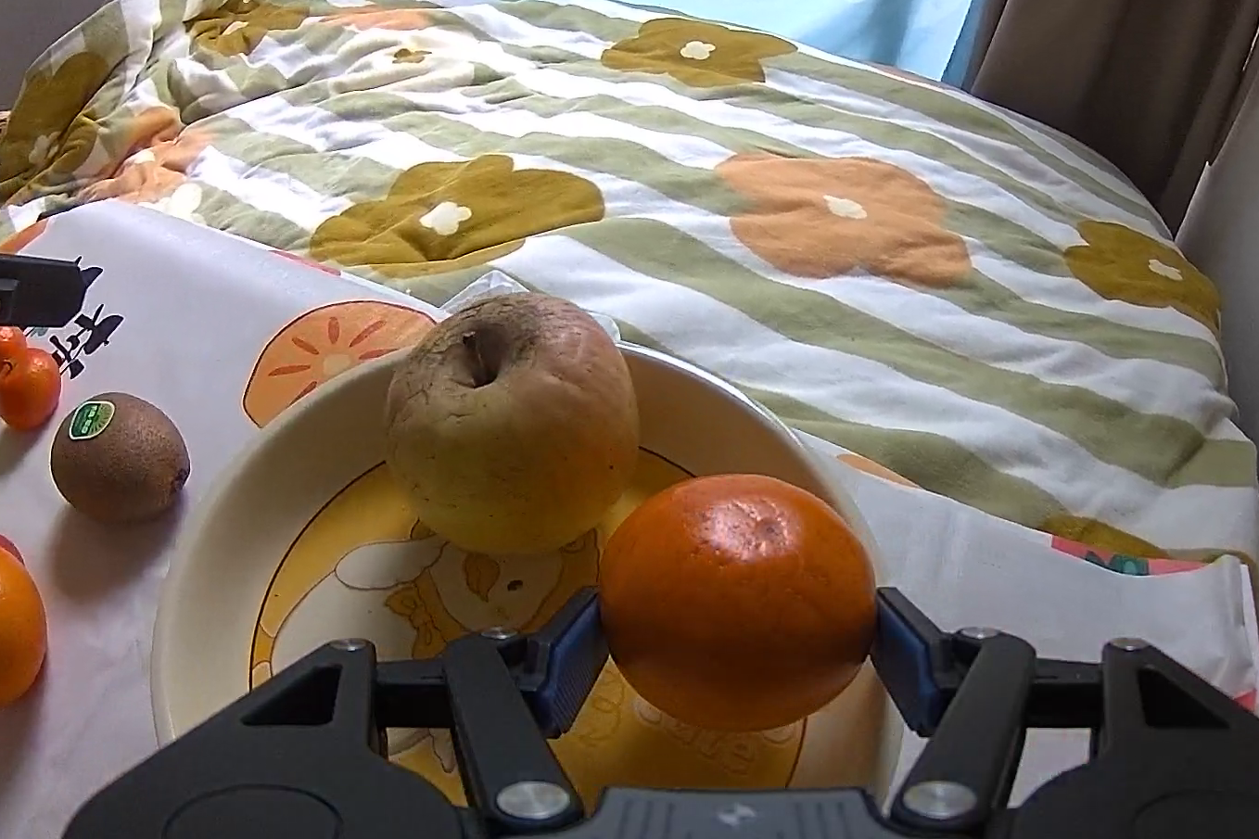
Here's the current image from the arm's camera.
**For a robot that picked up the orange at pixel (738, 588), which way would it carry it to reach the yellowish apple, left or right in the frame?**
Left

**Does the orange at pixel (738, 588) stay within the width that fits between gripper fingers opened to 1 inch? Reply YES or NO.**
NO

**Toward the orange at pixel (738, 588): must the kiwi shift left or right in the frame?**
Right

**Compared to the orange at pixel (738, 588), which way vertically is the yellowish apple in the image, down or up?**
Up

